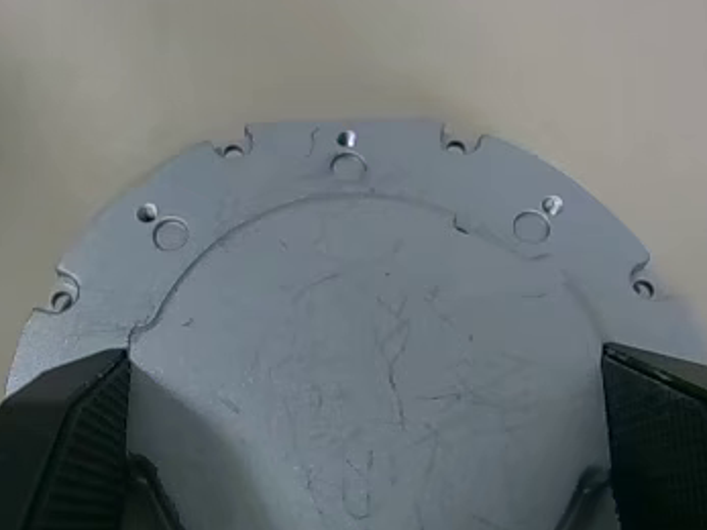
Tell me how far into the scene the point at x=239, y=284 sits, measured from the camera. Give it in cm. Reply in plain English. About 9.9 centimetres from the camera.
Estimate depth: the lid at x=367, y=408. Give it in cm. Reply in plain English. It's about 9.3 centimetres away.
How far is the point at x=506, y=272 from the lid at x=367, y=408? Give it in cm. Reply in plain English. approx 2.5 centimetres
I'd like to know the distance between the point at x=363, y=200 and the point at x=333, y=308. Give it in cm. Reply in plain English. About 1.5 centimetres apart.
Say the depth of the point at x=363, y=200. Give it in cm. Reply in plain English. About 10.4 centimetres from the camera.
Depth estimate for the point at x=329, y=339, please. Give it in cm. Reply in plain English. Maybe 9.6 centimetres.
If I'm looking through this camera, how far away is the point at x=333, y=308? Give it in cm. Reply in plain English. It's about 9.7 centimetres away.
Estimate how far from the lens the point at x=506, y=272 is. Give it in cm. Reply in plain English. That's 10.2 centimetres.
